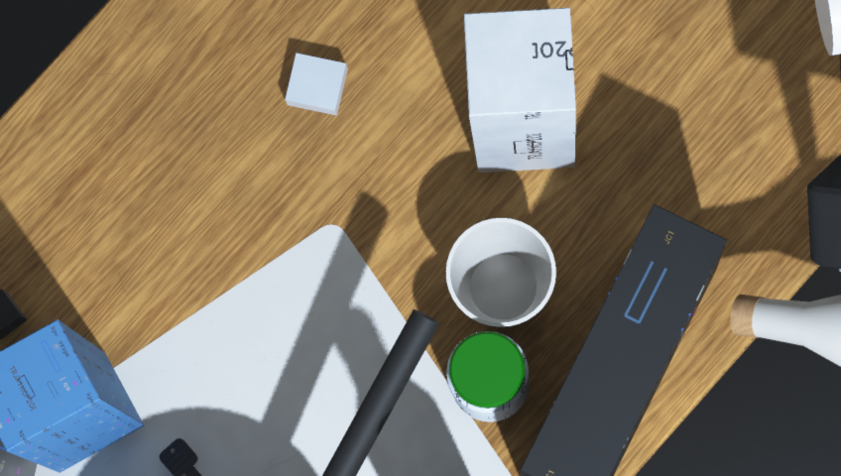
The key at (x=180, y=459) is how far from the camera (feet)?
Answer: 6.9
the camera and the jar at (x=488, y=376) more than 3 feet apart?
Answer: yes
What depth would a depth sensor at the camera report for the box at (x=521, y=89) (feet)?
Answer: 6.3
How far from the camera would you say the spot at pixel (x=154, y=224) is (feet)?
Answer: 7.1
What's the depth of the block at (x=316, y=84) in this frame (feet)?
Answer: 7.0
